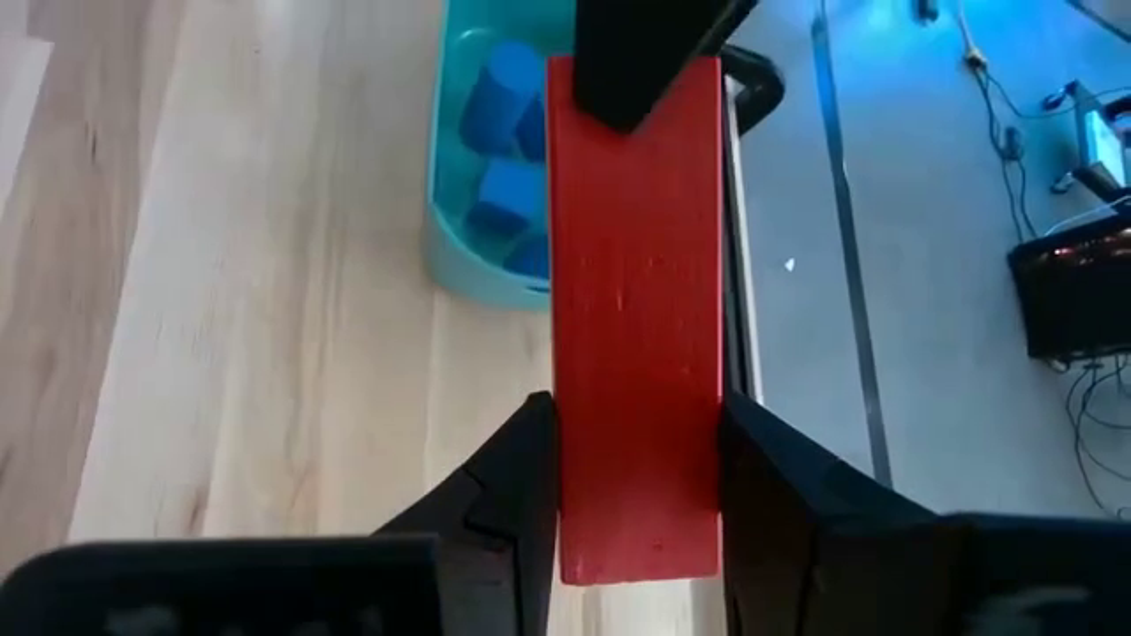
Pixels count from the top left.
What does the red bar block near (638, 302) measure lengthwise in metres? From one end to the other, the red bar block near (638, 302) is roughly 0.075 metres.
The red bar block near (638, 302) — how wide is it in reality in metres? From the image, the width of the red bar block near (638, 302) is estimated at 0.027 metres.
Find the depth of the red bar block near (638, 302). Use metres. The distance between the lens and the red bar block near (638, 302) is 0.093 metres.
